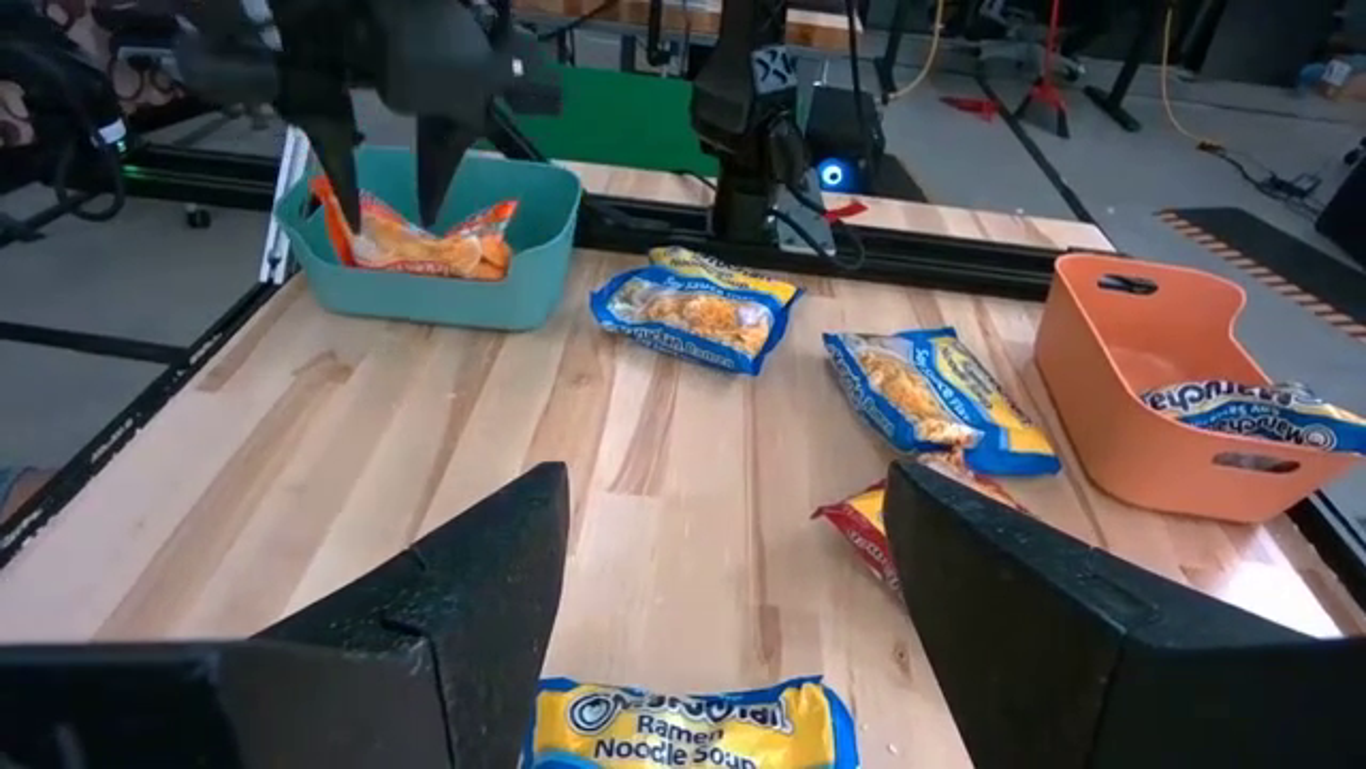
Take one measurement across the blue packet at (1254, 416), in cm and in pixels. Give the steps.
True size: about 3.0 cm
Endpoints: (1251, 437), (1260, 385)
Size in the image = sqrt((1260 - 1251)^2 + (437 - 385)^2) = 53 px
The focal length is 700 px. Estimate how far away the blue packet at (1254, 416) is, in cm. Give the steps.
Depth = focal length * true size / size in the image = 700 * 3.0 / 53 = 39.6 cm
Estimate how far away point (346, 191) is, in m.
0.377
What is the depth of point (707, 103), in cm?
55.1
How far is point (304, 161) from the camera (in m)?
0.553
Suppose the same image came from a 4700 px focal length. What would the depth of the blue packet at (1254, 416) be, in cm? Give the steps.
Depth = focal length * true size / size in the image = 4700 * 3.0 / 53 = 266.0 cm
